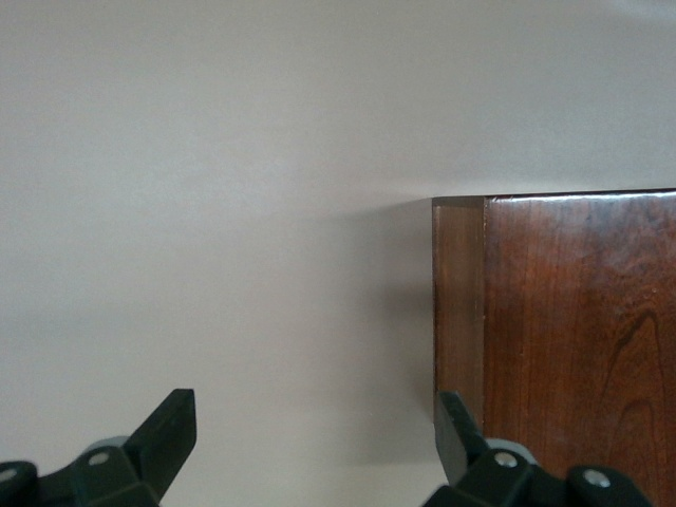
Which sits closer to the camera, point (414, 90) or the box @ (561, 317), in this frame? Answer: I'd say the box @ (561, 317).
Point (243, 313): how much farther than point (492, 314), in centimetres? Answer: Around 21.5 cm, I think.
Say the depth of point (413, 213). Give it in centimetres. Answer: Estimated at 58.3 cm.
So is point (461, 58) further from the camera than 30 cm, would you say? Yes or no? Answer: Yes.
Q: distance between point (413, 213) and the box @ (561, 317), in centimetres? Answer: Approximately 25.4 cm.
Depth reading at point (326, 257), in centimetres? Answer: Looks like 59.0 cm.
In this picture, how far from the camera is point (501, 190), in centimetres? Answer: It's about 57.9 cm away.
